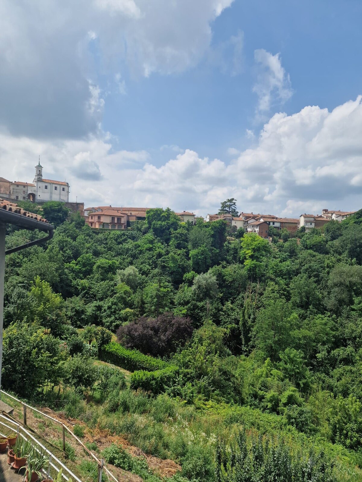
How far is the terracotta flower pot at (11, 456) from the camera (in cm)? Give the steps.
Edges: (11, 449), (10, 465)
Real size ≈ 31.0 cm
Size in the image = sqrt((11 - 10)^2 + (465 - 449)^2) = 16 px
Focal length ≈ 270 px
Distance from the camera = focal length * real size / size in the image = 270 * 31.0 / 16 = 523.1 cm
